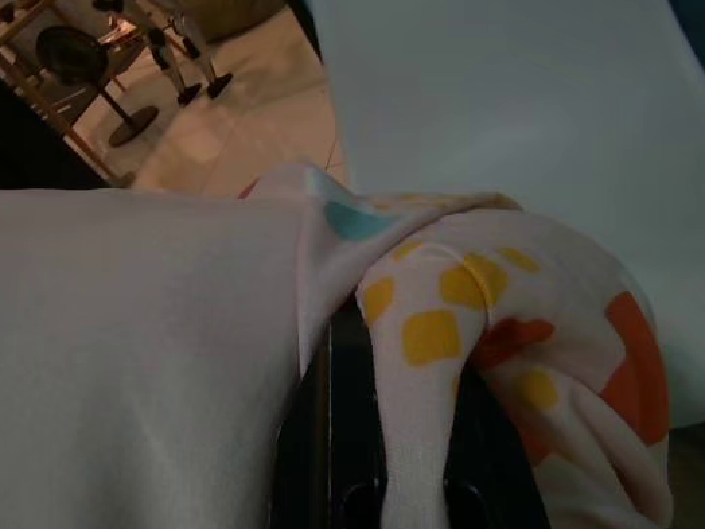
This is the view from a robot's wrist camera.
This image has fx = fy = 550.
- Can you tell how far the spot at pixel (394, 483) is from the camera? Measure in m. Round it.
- The spot at pixel (394, 483) sits about 0.06 metres away.
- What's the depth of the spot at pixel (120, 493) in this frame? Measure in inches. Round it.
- Around 3 inches.
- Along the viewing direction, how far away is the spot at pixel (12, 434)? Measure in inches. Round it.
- 3 inches or so.
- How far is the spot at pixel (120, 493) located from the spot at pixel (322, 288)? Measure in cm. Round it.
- That's roughly 4 centimetres.
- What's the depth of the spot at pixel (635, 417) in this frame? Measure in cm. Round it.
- Around 11 centimetres.
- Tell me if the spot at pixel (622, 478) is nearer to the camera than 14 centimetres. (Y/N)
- Y
